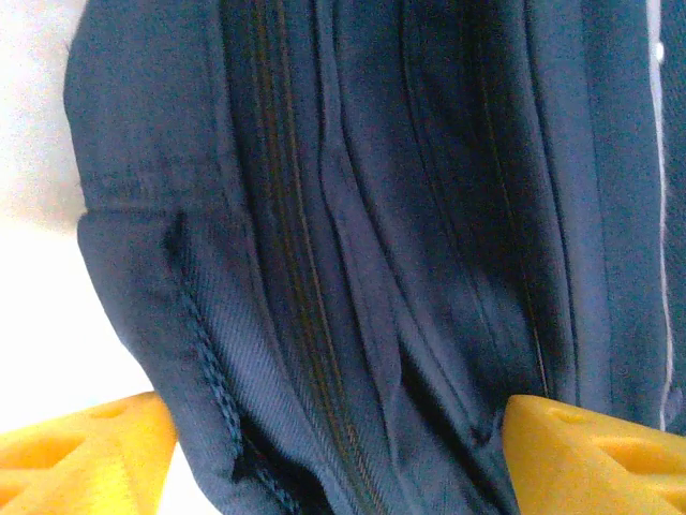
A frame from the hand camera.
Query: So how far is pixel column 93, row 20 from pixel column 146, row 320 (cm)? Answer in JSON.
Result: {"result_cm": 6.0}
Query: Find the real distance, not the image one, between pixel column 584, row 251 and pixel column 106, row 265. (in cm) Answer in JSON.
Result: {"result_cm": 10.1}
Query: Is the separation between pixel column 392, row 379 and the camera under 6 cm? Answer in JSON.
Result: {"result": false}
Query: Quick one: depth of pixel column 543, row 313 (cm)? Answer in JSON.
Result: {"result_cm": 9.8}
